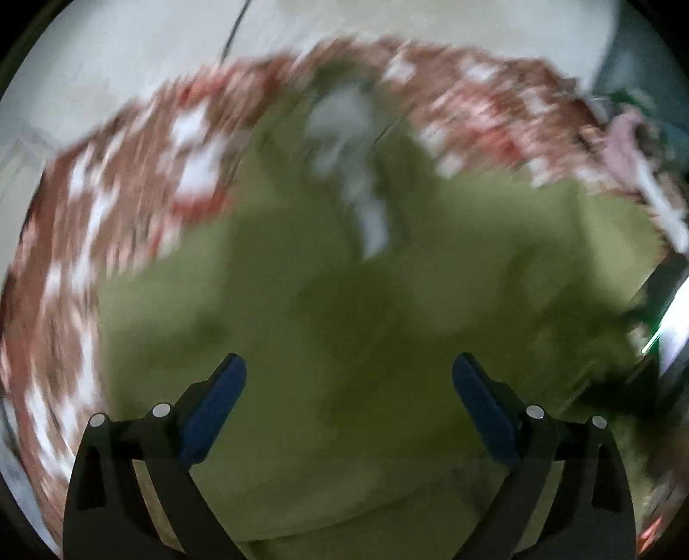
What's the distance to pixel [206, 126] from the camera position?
14.9 inches

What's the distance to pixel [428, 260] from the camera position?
10.4 inches

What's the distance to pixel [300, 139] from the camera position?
12.1 inches

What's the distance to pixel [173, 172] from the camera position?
13.1 inches

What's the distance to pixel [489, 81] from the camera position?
18.5 inches

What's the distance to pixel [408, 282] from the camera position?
10.1 inches

